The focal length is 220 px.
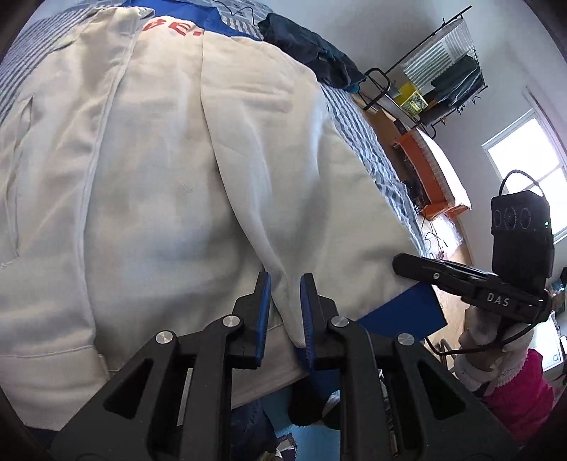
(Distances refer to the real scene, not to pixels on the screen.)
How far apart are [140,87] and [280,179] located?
0.194 metres

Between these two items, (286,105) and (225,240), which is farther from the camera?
(286,105)

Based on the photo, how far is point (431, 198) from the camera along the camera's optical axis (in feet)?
4.631

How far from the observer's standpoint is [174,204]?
14.8cm

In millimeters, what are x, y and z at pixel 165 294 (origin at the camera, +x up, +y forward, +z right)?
(-44, 119, -75)

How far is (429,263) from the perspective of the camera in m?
0.157

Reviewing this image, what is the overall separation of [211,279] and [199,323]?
0.032 metres

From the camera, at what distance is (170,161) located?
0.522 ft

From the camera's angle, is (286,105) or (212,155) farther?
(286,105)

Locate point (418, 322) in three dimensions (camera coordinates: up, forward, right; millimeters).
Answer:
(-81, 146, 113)

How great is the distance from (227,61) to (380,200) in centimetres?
29.5

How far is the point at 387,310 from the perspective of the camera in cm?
16.0

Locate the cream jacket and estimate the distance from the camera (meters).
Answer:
[170,199], 0.148 meters

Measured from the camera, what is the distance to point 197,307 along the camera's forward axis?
13.0 centimetres

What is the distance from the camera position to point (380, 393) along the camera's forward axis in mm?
45

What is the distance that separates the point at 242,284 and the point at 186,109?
0.598 ft

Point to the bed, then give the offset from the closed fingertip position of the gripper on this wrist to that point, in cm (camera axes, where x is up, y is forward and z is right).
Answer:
[369,142], offset (21.6, 29.7, 18.6)

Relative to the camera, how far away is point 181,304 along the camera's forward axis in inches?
4.89

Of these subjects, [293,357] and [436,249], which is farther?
[436,249]
